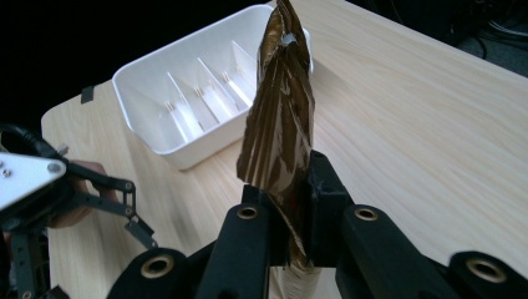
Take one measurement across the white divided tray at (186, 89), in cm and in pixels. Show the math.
Real span ≈ 16.0 cm
Edge pixels: (185, 36), (234, 140)
Span in pixels = √((234 - 185)² + (140 - 36)²) = 115 px
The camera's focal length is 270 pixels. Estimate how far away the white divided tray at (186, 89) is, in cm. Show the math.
Depth = focal length × real span / span in pixels = 270 × 16.0 / 115 = 37.6 cm
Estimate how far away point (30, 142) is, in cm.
21.2
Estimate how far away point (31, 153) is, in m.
0.214
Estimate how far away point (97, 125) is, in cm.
44.1
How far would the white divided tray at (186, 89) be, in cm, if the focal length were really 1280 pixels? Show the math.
Depth = focal length × real span / span in pixels = 1280 × 16.0 / 115 = 178.1 cm
